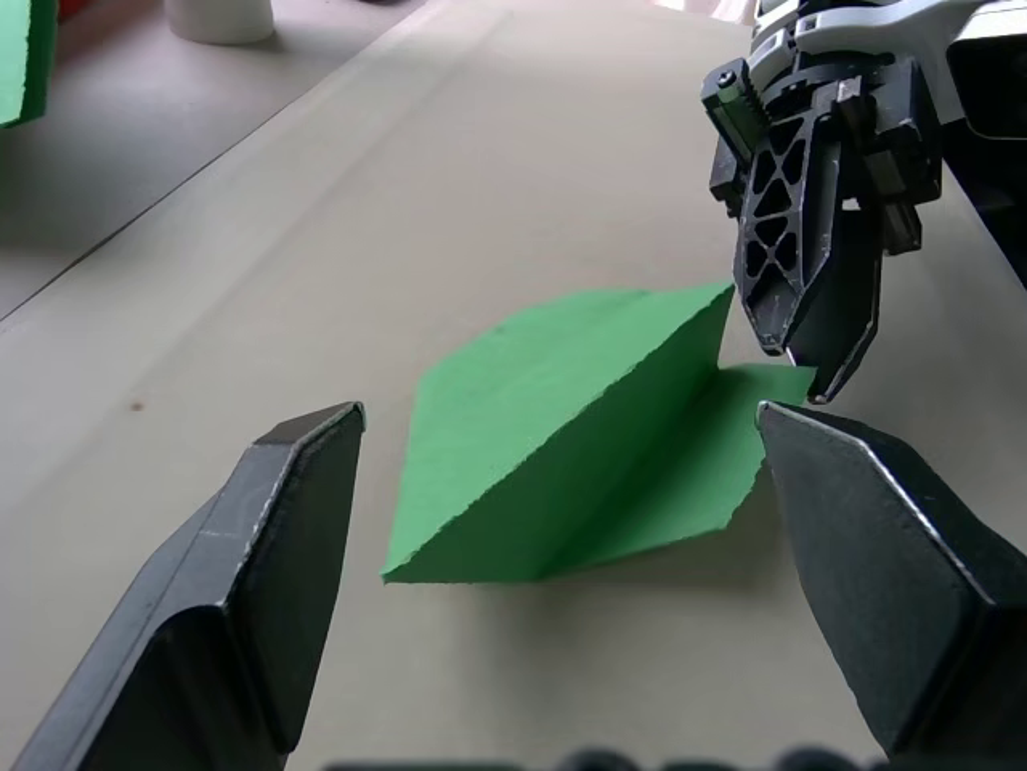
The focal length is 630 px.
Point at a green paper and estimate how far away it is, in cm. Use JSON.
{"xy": [653, 466], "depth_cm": 18.3}
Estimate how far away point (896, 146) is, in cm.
18.7
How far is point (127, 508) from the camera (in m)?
0.17
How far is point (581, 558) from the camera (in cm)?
16.9
